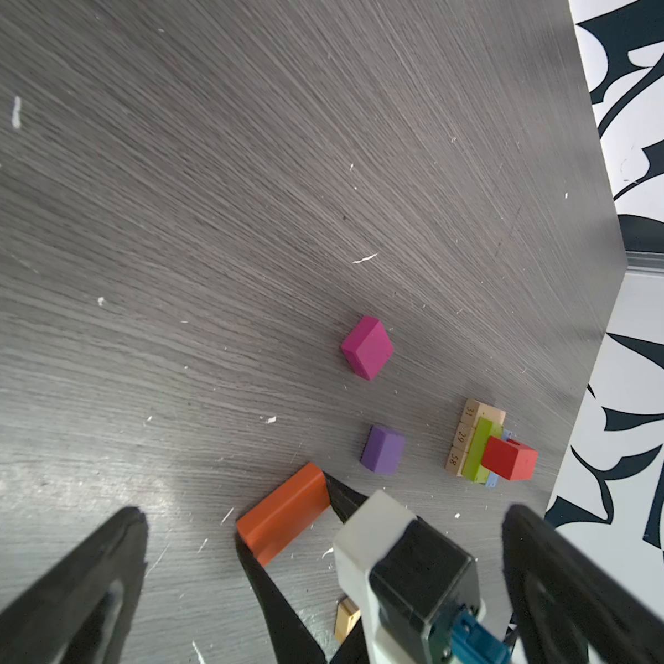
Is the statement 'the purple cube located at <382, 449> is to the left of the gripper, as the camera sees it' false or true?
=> false
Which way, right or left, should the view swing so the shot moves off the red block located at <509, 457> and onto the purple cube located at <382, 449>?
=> left
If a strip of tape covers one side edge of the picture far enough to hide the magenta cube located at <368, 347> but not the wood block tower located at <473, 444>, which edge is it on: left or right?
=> left
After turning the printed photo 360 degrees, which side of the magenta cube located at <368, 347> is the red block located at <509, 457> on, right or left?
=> right
